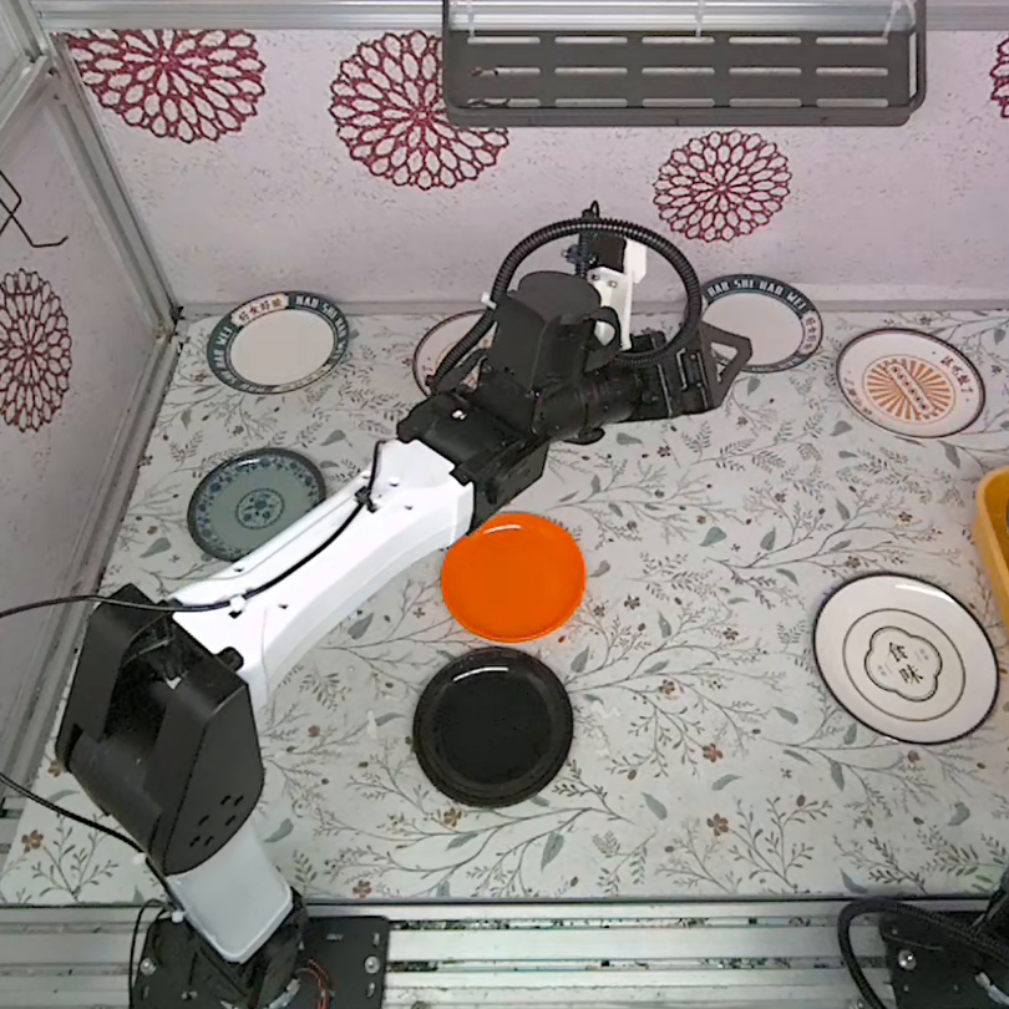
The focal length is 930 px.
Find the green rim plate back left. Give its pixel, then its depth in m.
(264, 344), 1.206 m
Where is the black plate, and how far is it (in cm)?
(493, 726), 87.6 cm
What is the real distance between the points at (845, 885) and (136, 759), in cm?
61.3
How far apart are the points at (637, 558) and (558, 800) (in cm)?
26.4
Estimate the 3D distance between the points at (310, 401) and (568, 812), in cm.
57.7
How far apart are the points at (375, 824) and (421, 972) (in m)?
0.125
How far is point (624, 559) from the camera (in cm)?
100.8
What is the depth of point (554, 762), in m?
0.848
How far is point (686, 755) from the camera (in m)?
0.872
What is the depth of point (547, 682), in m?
0.892
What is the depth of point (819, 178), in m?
1.148
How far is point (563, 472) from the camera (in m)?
1.079
